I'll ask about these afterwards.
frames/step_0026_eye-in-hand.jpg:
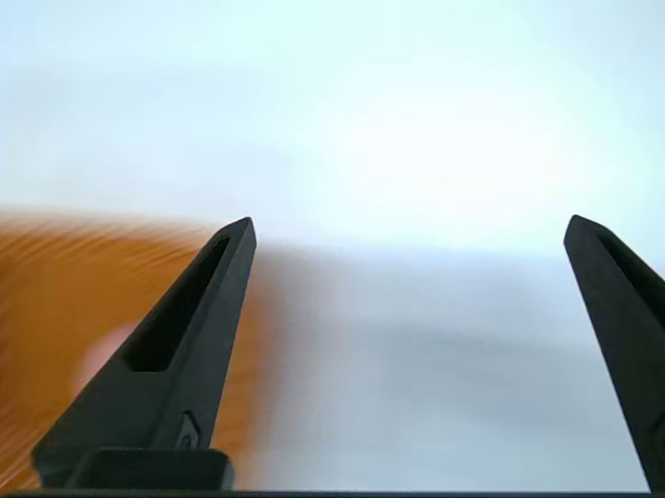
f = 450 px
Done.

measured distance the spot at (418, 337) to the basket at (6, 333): 32.6 centimeters
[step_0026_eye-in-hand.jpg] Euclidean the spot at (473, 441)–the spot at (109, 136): 34.7 centimeters
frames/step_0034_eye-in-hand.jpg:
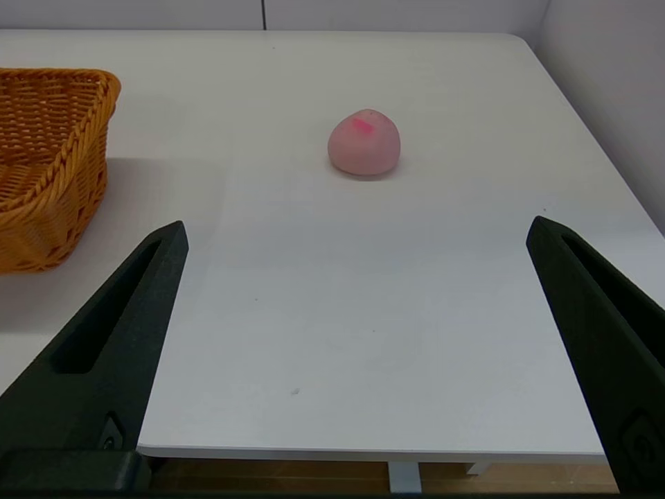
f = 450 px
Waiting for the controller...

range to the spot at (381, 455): 23.8 centimeters
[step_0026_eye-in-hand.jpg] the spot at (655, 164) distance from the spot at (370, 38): 19.2 centimeters
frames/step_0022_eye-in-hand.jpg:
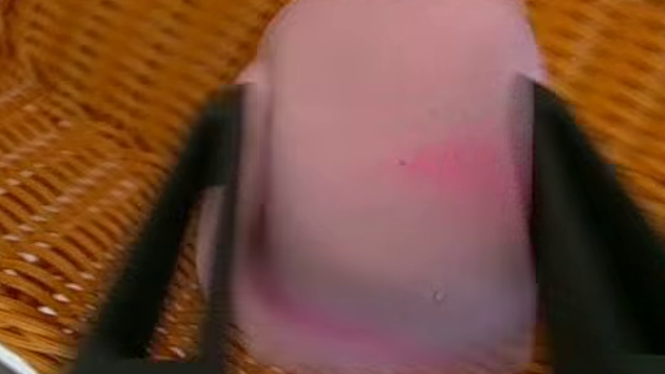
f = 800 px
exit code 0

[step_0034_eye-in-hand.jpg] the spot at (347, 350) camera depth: 27.5 centimeters
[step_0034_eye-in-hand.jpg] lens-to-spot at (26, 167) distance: 38.6 centimeters
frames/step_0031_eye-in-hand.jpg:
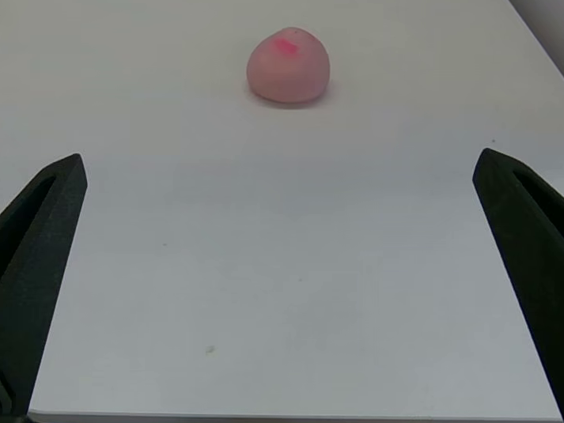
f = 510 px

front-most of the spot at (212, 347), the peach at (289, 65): the spot at (212, 347)
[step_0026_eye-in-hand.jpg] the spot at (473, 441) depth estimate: 28.0 centimeters
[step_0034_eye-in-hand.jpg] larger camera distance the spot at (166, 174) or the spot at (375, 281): the spot at (166, 174)
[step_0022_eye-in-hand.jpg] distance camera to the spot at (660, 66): 25.2 centimeters
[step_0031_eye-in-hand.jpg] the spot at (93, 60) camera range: 41.8 centimeters
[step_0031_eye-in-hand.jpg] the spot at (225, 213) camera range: 31.6 centimeters
